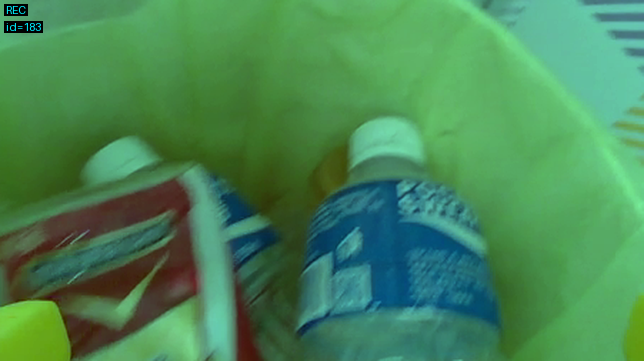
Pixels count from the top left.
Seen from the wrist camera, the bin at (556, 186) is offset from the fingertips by 7.1cm to the right.
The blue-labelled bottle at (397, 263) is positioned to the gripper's right.
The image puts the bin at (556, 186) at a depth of 18.5cm.
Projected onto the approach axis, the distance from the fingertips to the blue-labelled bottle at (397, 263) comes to 6.8cm.
